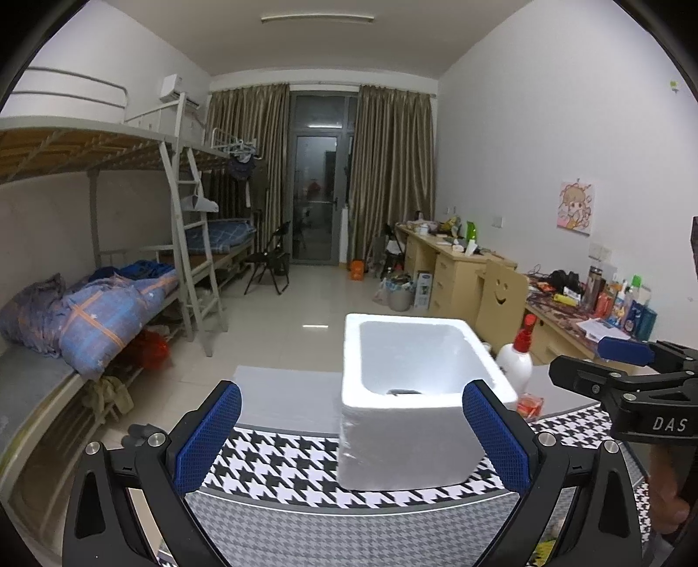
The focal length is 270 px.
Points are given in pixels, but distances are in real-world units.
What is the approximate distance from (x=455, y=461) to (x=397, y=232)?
3.474m

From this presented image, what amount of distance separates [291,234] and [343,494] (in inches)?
151.77

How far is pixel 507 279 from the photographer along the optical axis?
1.092 meters

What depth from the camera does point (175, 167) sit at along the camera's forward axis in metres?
1.320

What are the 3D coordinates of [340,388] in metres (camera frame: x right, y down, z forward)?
(-0.018, 0.151, 0.462)

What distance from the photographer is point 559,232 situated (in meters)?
1.288

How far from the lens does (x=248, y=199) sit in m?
2.972

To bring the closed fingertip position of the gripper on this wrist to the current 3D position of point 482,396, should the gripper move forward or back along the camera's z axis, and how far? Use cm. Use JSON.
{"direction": "back", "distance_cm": 3.8}

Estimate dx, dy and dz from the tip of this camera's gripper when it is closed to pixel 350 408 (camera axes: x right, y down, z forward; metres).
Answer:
(0.000, 0.052, 0.081)

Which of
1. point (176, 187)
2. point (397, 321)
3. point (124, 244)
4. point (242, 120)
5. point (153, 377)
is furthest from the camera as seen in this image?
point (242, 120)

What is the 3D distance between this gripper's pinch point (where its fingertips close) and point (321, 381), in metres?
0.365

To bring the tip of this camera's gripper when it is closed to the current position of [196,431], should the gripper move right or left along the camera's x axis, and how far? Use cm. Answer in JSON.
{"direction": "left", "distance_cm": 5.0}

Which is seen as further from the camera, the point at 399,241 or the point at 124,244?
the point at 399,241

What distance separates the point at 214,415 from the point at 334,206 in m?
3.888

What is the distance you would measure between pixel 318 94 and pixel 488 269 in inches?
137.71

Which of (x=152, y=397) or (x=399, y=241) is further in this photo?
(x=399, y=241)

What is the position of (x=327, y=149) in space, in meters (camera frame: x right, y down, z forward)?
(-0.331, -2.196, 3.371)

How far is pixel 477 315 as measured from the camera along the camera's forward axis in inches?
54.22

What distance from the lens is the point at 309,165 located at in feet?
11.305

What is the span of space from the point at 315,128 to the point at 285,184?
95.1 cm

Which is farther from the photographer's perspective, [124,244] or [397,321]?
[124,244]

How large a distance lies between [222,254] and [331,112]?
2.527m

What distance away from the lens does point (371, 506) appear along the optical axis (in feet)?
0.834

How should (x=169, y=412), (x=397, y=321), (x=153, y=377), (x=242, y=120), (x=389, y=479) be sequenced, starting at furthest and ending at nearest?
1. (x=242, y=120)
2. (x=153, y=377)
3. (x=169, y=412)
4. (x=397, y=321)
5. (x=389, y=479)

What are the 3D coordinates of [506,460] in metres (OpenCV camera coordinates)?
(0.052, 0.052, 0.068)

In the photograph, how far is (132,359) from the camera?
126.1 centimetres

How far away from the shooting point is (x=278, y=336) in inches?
80.60
